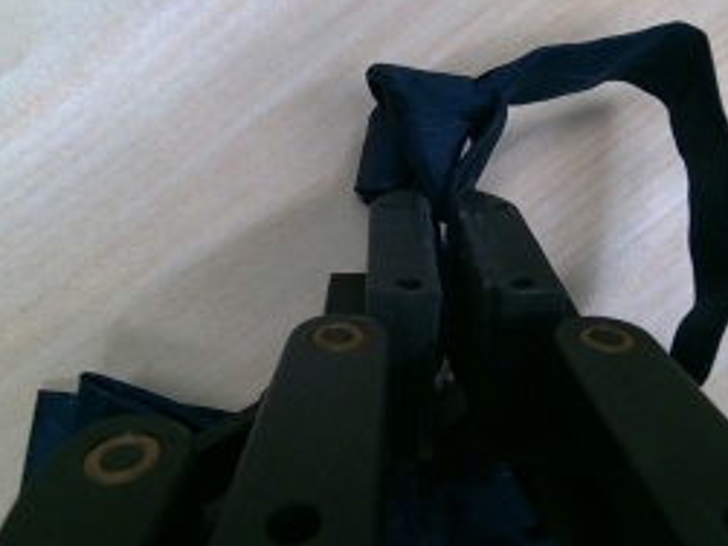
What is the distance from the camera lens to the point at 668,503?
0.168 feet

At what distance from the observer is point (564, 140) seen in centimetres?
11.9

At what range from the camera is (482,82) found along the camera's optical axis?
96 mm

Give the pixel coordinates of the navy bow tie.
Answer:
(709, 175)

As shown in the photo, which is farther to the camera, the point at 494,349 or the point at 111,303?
the point at 111,303

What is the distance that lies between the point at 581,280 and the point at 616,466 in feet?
0.218

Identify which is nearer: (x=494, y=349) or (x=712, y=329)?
(x=494, y=349)

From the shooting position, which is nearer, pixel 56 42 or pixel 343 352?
pixel 343 352

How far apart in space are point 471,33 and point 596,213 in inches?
1.66

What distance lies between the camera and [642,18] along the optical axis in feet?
0.391

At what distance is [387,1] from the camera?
11.5 cm

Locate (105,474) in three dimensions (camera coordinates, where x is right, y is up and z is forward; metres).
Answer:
(-0.023, -0.018, 0.060)

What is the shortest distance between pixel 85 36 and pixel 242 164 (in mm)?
35

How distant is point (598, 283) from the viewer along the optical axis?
121 millimetres

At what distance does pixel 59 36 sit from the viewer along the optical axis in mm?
111

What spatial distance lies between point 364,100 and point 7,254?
2.67 inches

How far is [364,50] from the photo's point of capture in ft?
0.377

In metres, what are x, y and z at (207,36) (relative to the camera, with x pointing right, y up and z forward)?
(-0.028, 0.043, 0.113)
